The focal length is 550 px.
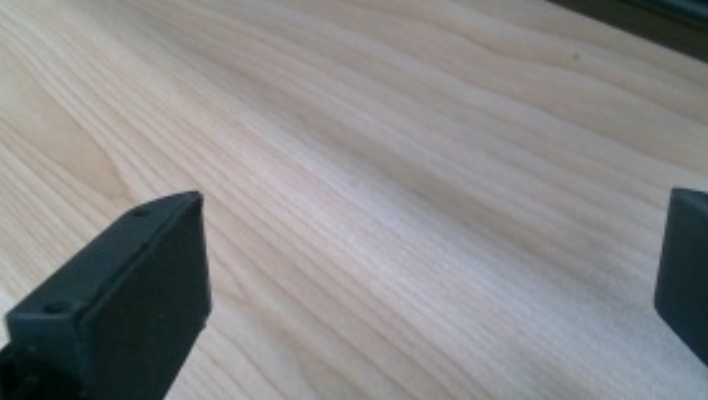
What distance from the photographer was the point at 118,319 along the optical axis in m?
0.068

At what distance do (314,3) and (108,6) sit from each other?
0.081 m

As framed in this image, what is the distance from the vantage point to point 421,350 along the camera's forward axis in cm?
13.0

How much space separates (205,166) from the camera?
0.545 ft

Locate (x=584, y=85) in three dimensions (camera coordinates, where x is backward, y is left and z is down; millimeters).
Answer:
(-161, -69, -34)

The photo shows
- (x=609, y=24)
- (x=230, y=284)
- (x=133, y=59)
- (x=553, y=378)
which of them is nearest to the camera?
(x=553, y=378)

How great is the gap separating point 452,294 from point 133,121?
115mm

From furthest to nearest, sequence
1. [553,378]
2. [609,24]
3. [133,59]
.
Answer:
[133,59], [609,24], [553,378]

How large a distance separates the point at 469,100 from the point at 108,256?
0.118 metres

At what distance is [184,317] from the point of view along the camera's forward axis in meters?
0.087

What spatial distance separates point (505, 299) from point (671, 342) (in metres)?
0.037

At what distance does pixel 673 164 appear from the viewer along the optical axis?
0.472 ft

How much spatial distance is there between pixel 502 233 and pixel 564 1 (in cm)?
8.9

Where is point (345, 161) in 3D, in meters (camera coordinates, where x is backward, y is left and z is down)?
(-0.160, 0.002, -0.011)

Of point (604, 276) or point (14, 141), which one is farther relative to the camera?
point (14, 141)

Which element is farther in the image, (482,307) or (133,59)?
(133,59)

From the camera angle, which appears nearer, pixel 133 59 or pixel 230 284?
pixel 230 284

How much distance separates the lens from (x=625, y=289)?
0.129 meters

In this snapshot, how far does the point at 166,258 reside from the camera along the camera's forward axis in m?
0.081

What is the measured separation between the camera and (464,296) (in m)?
0.134

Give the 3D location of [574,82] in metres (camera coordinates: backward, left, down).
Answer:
(-0.162, -0.066, -0.035)

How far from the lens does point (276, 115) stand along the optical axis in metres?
0.172

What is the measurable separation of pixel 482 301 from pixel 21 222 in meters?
0.133
